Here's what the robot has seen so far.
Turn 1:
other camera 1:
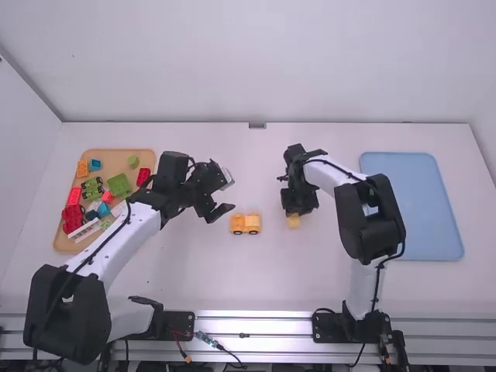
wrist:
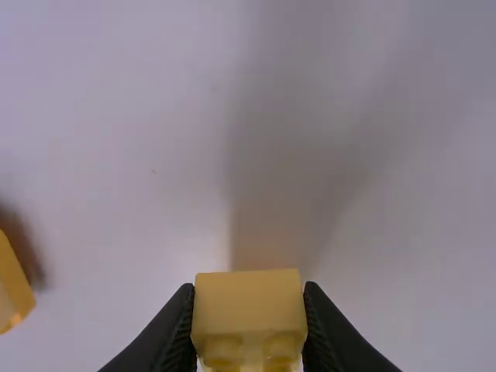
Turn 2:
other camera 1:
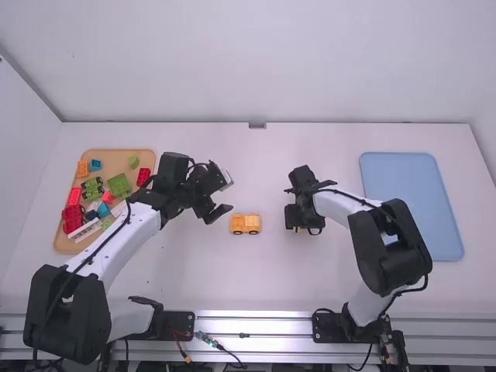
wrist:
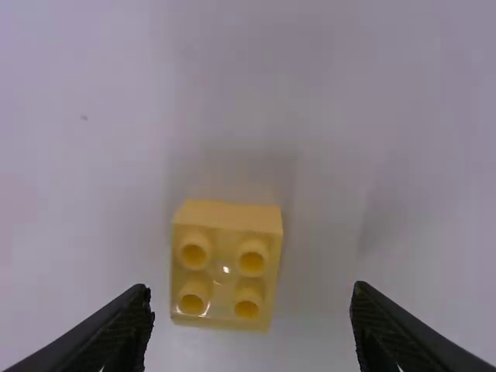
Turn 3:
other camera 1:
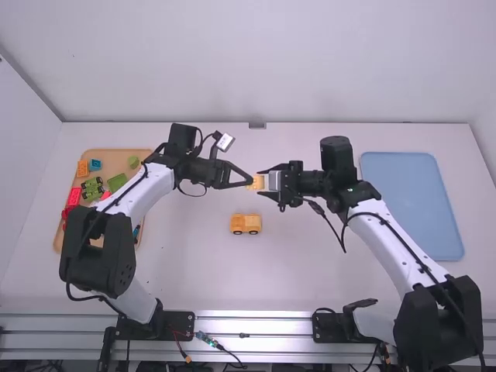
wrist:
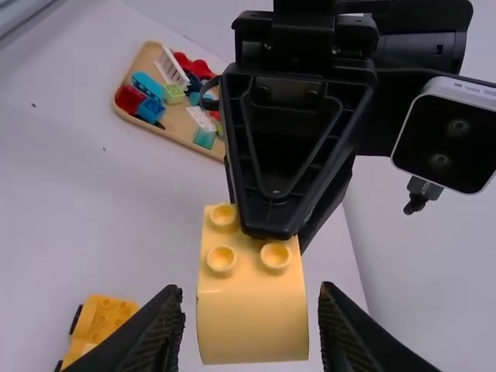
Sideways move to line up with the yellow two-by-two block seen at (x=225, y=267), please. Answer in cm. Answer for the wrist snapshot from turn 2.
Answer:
left 0.7 centimetres
